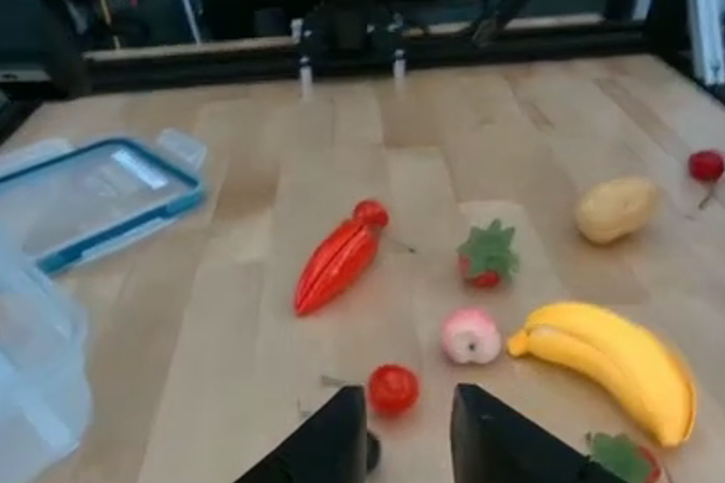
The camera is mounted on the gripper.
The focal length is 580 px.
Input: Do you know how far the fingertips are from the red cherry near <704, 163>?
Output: 17.2 inches
